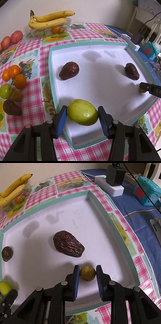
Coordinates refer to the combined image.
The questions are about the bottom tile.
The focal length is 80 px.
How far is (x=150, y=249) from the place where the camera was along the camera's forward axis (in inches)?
5.36

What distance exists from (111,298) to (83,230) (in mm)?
133

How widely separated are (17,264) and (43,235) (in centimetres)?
9.6

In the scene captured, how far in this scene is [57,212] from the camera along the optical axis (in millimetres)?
193

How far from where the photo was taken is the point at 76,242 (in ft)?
0.437

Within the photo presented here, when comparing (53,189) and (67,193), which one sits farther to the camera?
(53,189)

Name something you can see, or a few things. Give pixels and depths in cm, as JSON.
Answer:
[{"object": "small brownish-yellow fruit", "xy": [88, 273], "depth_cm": 11.2}]

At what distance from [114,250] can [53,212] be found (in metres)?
0.170

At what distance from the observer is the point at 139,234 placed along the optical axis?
0.154 meters

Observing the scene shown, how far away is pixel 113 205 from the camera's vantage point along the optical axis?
191 mm

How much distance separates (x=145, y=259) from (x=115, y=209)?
0.140 metres

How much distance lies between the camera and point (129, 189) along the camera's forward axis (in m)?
0.229

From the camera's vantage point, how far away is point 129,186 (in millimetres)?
242

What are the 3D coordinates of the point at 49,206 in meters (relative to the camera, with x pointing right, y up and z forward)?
(-0.081, 0.094, 0.185)

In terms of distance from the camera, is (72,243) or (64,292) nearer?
(64,292)

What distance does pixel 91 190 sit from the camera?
0.214 metres

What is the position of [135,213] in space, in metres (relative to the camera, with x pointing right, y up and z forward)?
(0.142, 0.080, 0.174)

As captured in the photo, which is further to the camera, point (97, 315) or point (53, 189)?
point (53, 189)
